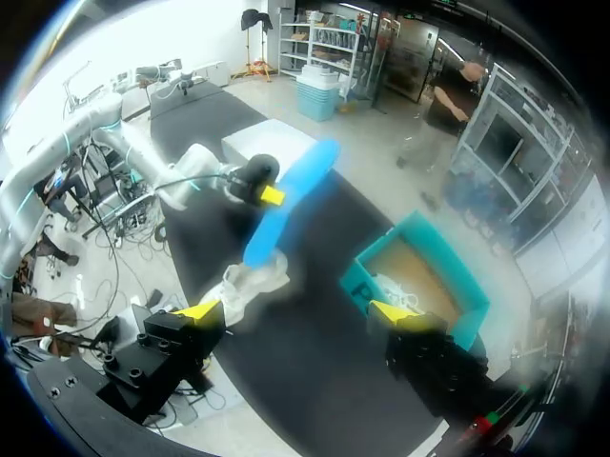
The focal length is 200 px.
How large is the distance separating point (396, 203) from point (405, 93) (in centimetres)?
433.9

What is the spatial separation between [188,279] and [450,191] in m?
2.553

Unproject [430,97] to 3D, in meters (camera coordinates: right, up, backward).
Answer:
(4.021, 4.076, -4.138)

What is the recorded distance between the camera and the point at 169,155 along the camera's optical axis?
84.1 centimetres

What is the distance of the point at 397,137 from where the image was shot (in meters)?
2.519

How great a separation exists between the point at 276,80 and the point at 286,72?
1.156 ft

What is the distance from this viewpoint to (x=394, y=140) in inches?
96.58

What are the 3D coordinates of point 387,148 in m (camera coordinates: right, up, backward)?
(1.174, 1.098, -2.324)

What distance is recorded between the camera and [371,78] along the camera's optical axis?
2.610m

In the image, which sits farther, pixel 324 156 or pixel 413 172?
pixel 413 172

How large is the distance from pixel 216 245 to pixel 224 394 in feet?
2.992

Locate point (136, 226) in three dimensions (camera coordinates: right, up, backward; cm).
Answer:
(-150.5, 4.4, -142.6)

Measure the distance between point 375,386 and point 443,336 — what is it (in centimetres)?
52.9

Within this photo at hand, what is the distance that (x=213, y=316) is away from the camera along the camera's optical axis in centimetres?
9.5

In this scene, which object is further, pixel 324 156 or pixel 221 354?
pixel 221 354

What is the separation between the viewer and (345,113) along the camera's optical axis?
2.750m

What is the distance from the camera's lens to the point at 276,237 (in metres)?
0.329

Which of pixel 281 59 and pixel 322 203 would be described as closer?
pixel 322 203

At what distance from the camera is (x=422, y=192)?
1929 mm

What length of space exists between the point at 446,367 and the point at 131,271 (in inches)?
74.63

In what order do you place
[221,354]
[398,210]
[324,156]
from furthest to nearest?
[398,210], [221,354], [324,156]

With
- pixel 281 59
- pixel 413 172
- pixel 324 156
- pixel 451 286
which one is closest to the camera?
pixel 324 156

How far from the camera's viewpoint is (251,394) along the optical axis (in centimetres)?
37.6
